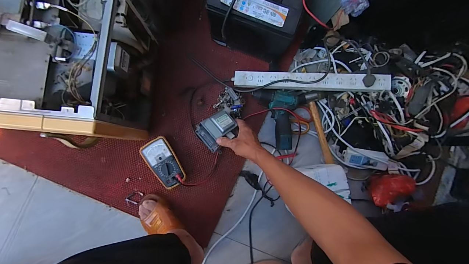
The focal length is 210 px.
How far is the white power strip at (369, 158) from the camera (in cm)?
69.9
